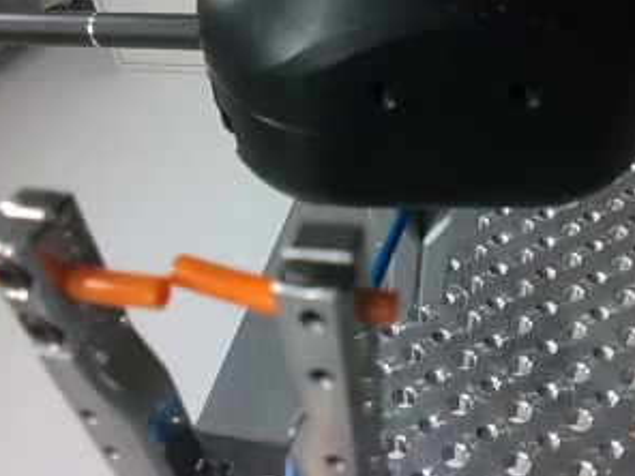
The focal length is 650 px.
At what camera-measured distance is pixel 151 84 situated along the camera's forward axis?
1.94 m

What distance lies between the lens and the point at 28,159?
1.73 meters

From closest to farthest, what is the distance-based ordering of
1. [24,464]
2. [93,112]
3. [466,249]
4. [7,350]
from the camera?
[466,249] → [24,464] → [7,350] → [93,112]

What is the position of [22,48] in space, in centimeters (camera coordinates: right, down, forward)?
(-95.1, -61.4, 222.2)

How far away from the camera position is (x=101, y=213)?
1529 millimetres

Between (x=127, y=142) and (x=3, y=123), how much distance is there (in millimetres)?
405

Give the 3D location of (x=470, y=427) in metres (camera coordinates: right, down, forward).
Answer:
(0.053, 0.065, 0.219)

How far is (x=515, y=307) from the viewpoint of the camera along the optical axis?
256 mm

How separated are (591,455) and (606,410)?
19 millimetres

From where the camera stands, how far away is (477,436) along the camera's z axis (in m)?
0.22

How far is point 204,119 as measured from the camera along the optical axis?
1770 mm

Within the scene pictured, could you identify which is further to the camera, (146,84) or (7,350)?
(146,84)

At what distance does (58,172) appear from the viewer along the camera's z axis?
1.67 meters

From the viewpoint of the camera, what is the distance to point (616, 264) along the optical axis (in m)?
0.27

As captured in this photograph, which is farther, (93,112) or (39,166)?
(93,112)

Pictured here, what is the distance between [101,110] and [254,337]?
174.8cm

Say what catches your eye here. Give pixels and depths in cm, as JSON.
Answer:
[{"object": "orange strip", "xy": [219, 281], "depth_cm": 5.5}]

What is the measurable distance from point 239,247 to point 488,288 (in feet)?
3.79
